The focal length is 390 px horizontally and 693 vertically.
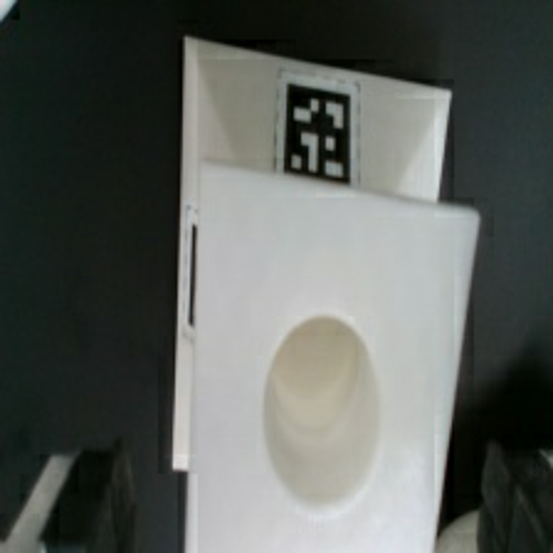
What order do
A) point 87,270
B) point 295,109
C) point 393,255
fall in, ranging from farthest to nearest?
point 87,270 → point 295,109 → point 393,255

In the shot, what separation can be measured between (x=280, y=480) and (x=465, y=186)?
3.91 inches

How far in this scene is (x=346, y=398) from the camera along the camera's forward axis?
99mm

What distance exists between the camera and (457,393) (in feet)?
0.505

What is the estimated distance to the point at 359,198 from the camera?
0.076m

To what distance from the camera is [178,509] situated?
0.518 feet

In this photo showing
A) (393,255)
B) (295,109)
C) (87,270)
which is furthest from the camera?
(87,270)

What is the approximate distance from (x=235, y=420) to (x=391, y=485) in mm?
34

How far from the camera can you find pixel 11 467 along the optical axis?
15.4cm

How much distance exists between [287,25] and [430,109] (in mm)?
50

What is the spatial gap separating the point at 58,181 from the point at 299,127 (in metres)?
0.088

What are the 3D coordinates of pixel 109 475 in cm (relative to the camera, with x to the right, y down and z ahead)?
(-3.2, 2.1, 7.3)

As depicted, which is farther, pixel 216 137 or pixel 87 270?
pixel 87 270

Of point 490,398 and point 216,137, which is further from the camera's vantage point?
point 490,398

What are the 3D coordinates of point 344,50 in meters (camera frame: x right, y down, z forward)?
(0.022, -0.043, 0.135)

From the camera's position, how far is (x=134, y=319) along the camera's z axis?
147 mm

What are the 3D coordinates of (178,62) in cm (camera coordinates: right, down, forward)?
(-3.5, -4.1, 13.4)

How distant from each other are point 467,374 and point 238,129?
0.103m

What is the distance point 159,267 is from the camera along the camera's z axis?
144mm

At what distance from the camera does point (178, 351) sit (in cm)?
13.5

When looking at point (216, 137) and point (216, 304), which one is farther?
point (216, 137)

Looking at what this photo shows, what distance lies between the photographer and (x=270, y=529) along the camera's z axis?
0.279ft
